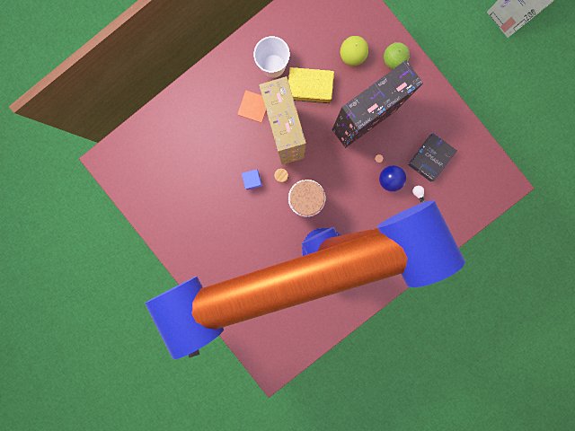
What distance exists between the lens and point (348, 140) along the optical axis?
0.939 meters

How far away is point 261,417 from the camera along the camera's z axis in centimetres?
188.7

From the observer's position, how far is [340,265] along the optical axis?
0.535m

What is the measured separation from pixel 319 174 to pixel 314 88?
0.219 metres

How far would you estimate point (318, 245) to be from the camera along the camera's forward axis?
0.886 meters

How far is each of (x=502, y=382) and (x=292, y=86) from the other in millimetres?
1755

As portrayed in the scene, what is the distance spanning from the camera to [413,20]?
1.861 meters

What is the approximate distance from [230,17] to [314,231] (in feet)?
2.404

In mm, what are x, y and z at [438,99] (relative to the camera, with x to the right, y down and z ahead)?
(396, -304, 1015)

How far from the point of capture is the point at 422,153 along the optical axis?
3.244ft

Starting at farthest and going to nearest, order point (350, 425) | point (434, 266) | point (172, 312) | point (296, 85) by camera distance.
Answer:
point (350, 425)
point (296, 85)
point (172, 312)
point (434, 266)

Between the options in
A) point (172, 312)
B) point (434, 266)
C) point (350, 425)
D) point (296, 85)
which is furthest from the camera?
point (350, 425)

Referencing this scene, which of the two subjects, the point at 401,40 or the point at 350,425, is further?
the point at 350,425

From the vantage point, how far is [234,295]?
0.558 m

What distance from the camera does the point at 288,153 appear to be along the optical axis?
876mm

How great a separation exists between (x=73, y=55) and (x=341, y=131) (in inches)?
26.00

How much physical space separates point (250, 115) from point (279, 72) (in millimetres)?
133

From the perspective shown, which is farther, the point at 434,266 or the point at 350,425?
the point at 350,425

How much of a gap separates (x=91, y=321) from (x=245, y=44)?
156.3 cm

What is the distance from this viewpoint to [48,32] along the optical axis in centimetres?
189.8

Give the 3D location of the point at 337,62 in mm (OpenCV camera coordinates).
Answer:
(131, -403, 1020)

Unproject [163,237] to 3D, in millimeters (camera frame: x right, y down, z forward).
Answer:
(-331, 59, 1032)
